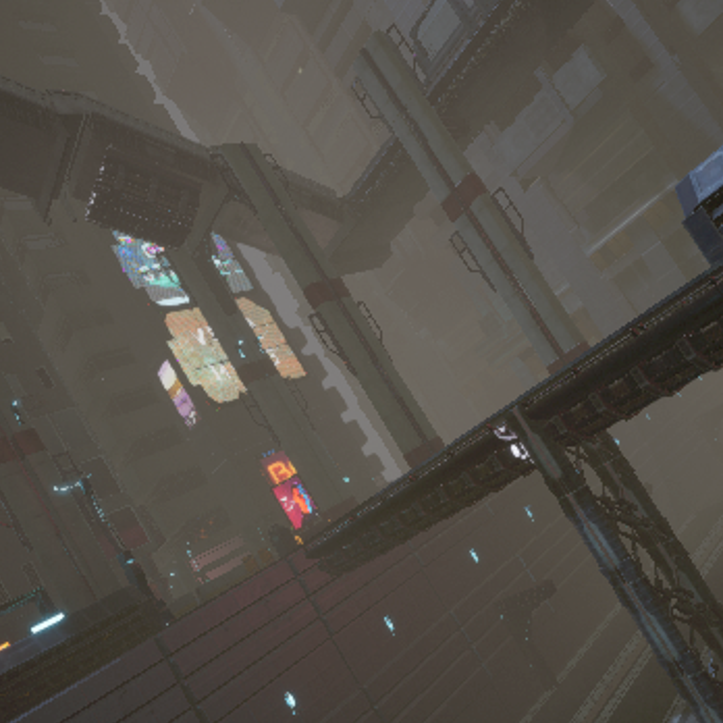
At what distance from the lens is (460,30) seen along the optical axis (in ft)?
103

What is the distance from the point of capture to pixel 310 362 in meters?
51.5

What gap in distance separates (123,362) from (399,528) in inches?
1060

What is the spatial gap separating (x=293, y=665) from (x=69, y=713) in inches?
312

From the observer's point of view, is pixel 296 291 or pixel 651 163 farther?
pixel 296 291

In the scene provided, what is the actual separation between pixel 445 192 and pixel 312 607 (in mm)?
19286

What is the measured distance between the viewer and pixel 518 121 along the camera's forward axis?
1561 inches

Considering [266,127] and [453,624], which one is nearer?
[453,624]

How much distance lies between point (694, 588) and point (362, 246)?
1131 inches

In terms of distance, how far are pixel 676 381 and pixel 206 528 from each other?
31.7m

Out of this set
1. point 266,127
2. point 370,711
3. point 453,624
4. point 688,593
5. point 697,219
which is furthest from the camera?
point 266,127

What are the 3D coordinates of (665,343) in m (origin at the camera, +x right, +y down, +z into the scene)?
(7.36, -0.39, 15.63)

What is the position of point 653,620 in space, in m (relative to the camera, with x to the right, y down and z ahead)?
(8.24, 7.30, 17.49)

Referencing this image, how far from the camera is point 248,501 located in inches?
1563

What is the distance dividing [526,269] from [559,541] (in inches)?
643

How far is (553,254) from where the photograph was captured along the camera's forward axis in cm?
4366

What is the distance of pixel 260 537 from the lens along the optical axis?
3999cm

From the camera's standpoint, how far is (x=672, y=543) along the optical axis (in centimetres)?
1930

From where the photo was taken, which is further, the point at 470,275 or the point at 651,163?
the point at 470,275

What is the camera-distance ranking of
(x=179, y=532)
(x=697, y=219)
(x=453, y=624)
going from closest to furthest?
(x=697, y=219) → (x=453, y=624) → (x=179, y=532)

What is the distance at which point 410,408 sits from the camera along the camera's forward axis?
101ft

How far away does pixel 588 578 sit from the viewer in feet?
119

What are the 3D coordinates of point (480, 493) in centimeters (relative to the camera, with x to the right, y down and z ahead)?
(391, 433, 2099)
